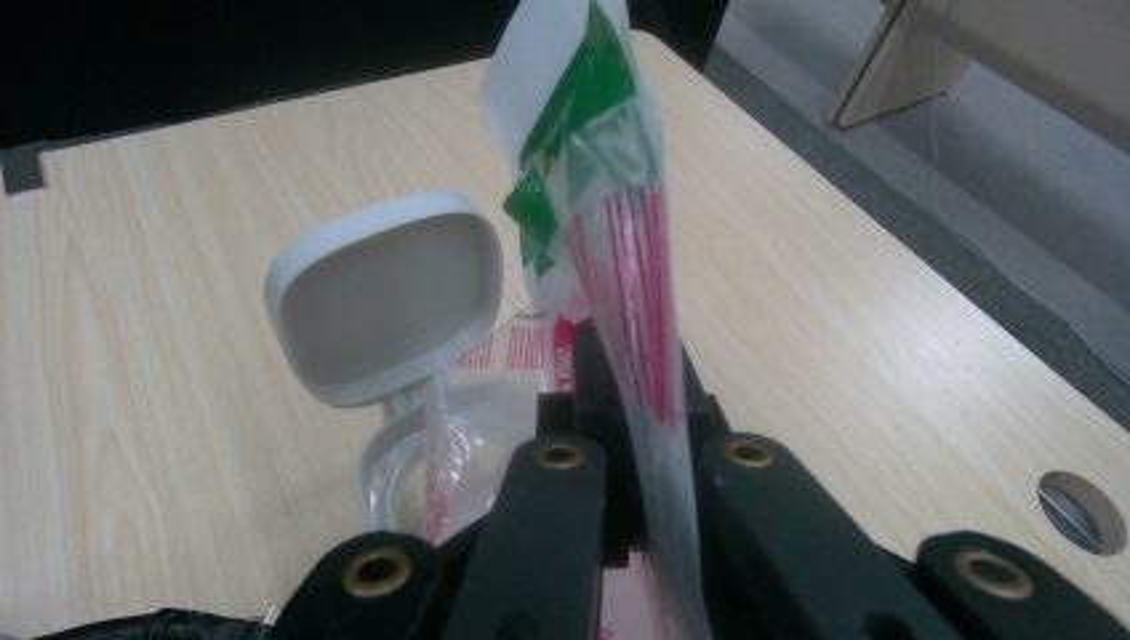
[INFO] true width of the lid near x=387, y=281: 7.3 centimetres
